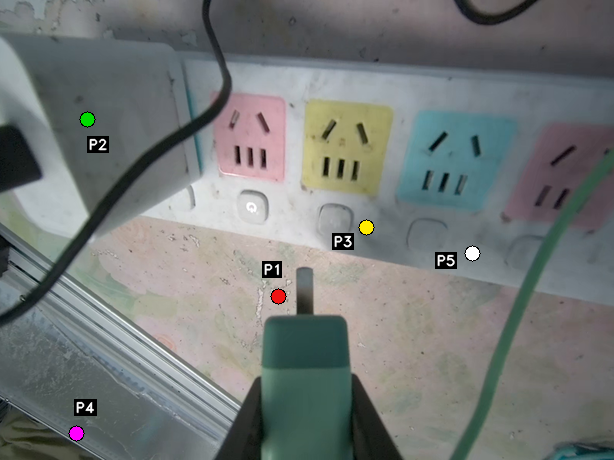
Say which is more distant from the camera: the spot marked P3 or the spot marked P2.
The spot marked P3.
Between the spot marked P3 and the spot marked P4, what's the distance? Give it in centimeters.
75.9 centimetres.
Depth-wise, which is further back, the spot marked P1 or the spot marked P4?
The spot marked P4.
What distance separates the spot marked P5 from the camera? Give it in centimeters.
11.7 centimetres.
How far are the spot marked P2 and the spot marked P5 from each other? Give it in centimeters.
15.0 centimetres.
